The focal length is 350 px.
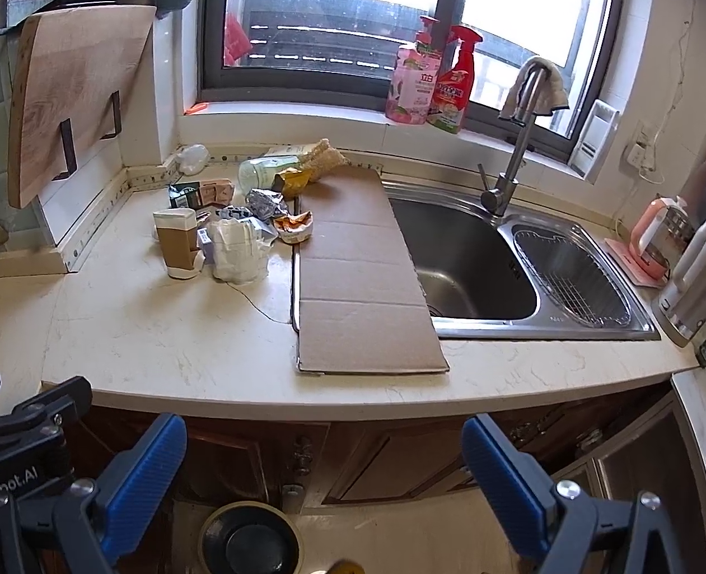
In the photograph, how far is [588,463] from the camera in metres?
0.663

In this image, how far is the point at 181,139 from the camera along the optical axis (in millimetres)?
630

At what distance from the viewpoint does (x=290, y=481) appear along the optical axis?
0.520 meters

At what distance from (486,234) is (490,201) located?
0.075 metres

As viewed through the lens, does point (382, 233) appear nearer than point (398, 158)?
Yes

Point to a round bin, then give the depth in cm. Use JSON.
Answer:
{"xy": [251, 546], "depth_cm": 71.4}

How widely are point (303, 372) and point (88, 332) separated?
0.268 m

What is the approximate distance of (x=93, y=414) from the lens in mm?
342

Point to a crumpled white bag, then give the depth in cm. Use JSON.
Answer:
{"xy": [238, 252], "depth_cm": 39.0}

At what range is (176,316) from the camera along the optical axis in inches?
14.36

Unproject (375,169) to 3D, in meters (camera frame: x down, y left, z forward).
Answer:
(-0.261, -0.053, 0.738)

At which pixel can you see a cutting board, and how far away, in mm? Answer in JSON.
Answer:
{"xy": [70, 100], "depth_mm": 263}

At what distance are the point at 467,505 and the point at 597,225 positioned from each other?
3.270 feet

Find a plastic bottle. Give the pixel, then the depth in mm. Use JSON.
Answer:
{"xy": [267, 170], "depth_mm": 549}

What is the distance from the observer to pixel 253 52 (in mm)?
674

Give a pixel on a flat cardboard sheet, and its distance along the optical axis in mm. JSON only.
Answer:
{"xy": [359, 274], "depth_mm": 459}

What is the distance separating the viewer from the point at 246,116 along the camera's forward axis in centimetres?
63.0

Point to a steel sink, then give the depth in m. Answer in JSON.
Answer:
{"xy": [468, 262], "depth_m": 0.764}

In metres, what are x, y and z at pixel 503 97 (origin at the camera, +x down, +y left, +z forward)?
(-0.543, -0.437, 0.807)

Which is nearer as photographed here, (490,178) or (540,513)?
(540,513)

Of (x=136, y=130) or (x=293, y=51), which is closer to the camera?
(x=136, y=130)

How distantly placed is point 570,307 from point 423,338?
545mm

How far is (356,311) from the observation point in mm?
409
